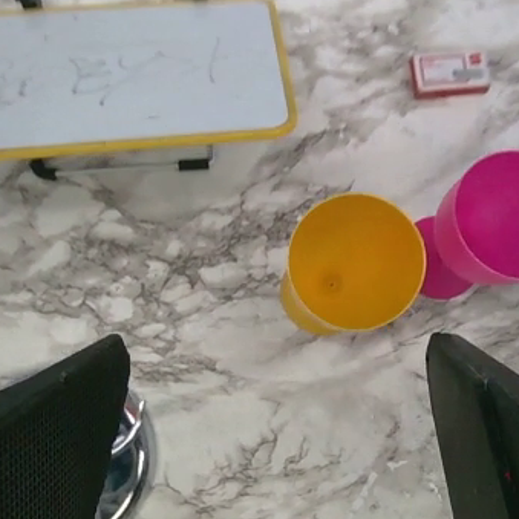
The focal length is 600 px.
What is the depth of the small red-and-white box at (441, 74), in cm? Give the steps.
Actual span ≈ 7.2 cm
Edge pixels: (412, 77), (489, 70)
Apparent span = √((489 - 412)² + (77 - 70)²) = 77 px
Distance from the camera = focal length × actual span / apparent span = 600 × 7.2 / 77 = 56.1 cm
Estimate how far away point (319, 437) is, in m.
0.500
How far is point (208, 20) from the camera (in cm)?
49.9
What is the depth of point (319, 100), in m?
0.545
